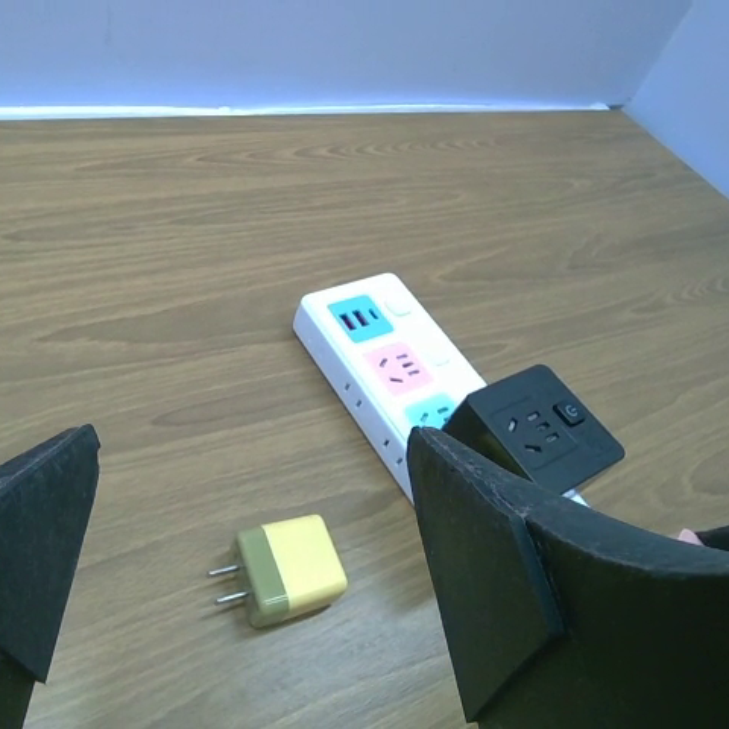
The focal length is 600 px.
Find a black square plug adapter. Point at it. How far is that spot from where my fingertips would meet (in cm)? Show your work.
Where the fingertips would meet: at (252, 438), depth ≈ 14.9 cm
Black square plug adapter: at (523, 421), depth ≈ 27.1 cm
Ahead = object depth - fingertip depth = 27.1 - 14.9 = 12.2 cm
Right of the fingertips ≈ 11.9 cm
Down from the fingertips ≈ 0.6 cm
Total distance = √(ahead² + right² + down²) = √(12.2² + 11.9² + 0.6²) = 17.1 cm
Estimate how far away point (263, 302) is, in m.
0.407
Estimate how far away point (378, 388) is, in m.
0.343
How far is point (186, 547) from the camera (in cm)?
29.3
